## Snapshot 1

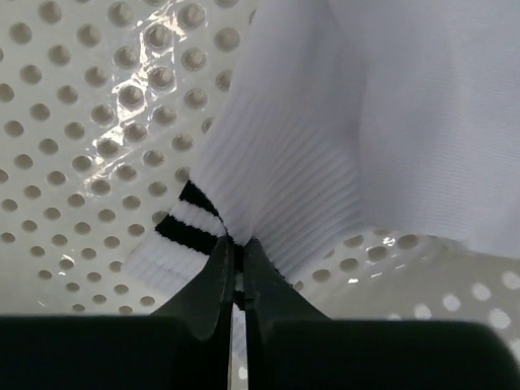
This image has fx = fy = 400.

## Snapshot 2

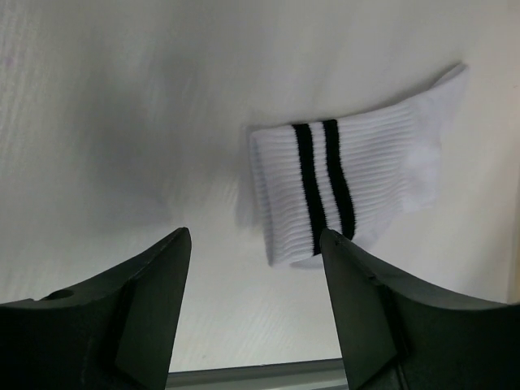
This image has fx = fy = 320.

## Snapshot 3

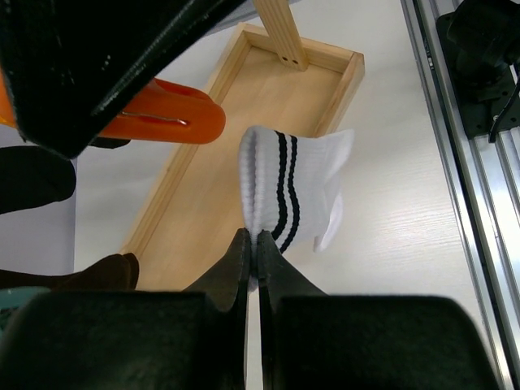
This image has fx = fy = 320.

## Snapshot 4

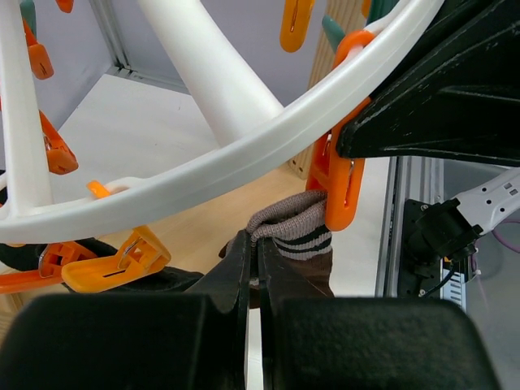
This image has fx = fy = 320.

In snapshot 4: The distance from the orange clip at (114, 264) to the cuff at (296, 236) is 8.4 centimeters.
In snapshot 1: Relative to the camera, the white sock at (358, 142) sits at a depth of 13.0 centimeters.
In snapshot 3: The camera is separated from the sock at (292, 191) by 17.4 centimeters.
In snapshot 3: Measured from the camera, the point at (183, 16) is 6.6 centimeters away.
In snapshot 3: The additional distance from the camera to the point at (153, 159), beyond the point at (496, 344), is 23.8 centimeters.
